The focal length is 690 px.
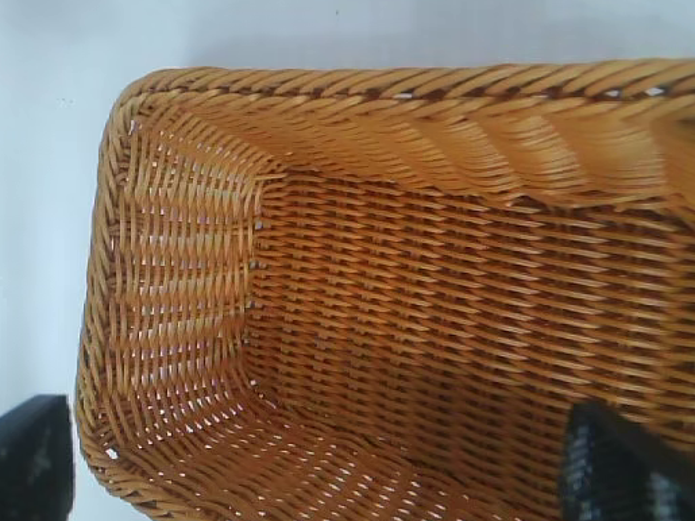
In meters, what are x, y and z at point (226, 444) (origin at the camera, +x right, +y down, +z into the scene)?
(-0.056, 0.086, 0.317)

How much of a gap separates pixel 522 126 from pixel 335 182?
132 millimetres

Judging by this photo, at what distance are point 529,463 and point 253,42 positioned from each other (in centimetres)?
24.9

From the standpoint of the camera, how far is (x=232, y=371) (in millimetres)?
359

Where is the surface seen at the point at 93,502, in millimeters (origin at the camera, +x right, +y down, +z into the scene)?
(-165, 158, 444)

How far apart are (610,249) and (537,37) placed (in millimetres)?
91

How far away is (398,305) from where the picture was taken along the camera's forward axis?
1.009 ft

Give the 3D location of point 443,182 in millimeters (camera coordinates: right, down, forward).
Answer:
(39, -31, 283)

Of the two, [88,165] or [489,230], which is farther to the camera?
[88,165]

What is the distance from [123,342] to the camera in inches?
12.36

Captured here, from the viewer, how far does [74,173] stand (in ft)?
1.51

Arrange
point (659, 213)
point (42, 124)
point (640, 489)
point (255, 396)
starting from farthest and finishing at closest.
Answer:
point (42, 124), point (255, 396), point (659, 213), point (640, 489)

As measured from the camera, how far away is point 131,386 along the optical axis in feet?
1.04

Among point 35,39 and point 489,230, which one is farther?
point 35,39

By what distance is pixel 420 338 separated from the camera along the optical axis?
0.30 metres

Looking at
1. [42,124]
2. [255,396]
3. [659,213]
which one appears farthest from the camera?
[42,124]

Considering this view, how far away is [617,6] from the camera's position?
26.4cm

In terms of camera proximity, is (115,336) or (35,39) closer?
(115,336)

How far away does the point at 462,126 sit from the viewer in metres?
0.22

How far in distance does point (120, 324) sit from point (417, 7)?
19.7cm

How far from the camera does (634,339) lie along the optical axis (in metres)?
0.25

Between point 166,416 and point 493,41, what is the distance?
0.22 meters

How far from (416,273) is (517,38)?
0.10 meters
